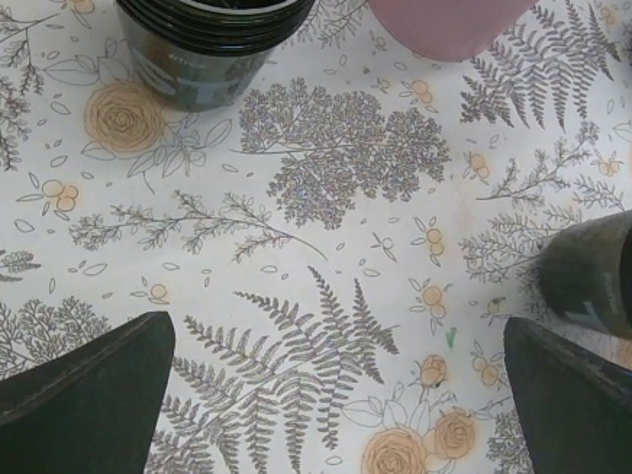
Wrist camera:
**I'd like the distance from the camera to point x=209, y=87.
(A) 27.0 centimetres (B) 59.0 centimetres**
A

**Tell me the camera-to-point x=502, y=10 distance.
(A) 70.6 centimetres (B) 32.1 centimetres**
B

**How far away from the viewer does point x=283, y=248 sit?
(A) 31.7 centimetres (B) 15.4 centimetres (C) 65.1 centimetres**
A

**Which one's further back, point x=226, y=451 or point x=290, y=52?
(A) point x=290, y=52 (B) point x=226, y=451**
A

